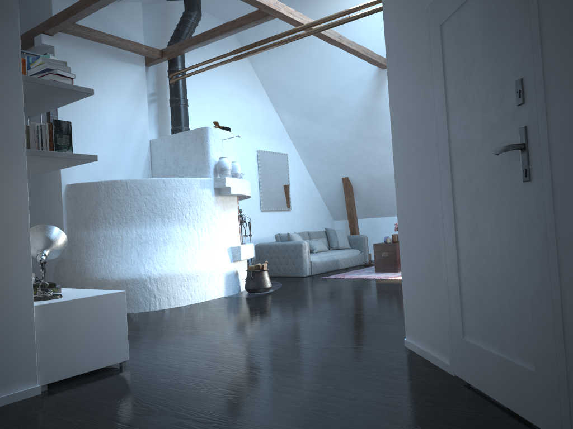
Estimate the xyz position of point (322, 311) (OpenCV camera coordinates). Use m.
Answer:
(0.36, 0.98, 4.99)

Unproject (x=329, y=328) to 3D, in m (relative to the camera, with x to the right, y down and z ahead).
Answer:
(0.36, 0.95, 4.16)

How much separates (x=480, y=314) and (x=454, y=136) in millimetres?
891

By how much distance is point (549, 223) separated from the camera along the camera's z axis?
5.95ft

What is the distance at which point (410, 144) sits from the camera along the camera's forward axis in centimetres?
312

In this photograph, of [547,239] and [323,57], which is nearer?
[547,239]

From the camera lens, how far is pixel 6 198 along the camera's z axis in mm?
2786

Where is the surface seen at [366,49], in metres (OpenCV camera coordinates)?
(1.26, -2.60, 7.83)

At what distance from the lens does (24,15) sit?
6756 mm

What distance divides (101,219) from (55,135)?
3.15 metres

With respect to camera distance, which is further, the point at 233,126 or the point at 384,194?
the point at 384,194

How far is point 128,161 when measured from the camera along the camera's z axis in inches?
279

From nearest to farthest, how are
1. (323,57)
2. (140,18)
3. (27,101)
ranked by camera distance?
(27,101) < (140,18) < (323,57)

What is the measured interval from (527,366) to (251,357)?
6.09 ft

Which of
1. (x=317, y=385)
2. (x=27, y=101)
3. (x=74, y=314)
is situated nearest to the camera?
(x=317, y=385)

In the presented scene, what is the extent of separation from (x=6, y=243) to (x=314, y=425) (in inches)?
76.5

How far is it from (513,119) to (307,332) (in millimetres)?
2565

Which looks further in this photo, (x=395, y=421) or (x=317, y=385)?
(x=317, y=385)

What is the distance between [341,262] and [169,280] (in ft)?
14.1

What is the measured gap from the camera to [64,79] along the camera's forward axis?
3211mm

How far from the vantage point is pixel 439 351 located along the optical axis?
2.88m

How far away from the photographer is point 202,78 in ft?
28.3

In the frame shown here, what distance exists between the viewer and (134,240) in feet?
19.8
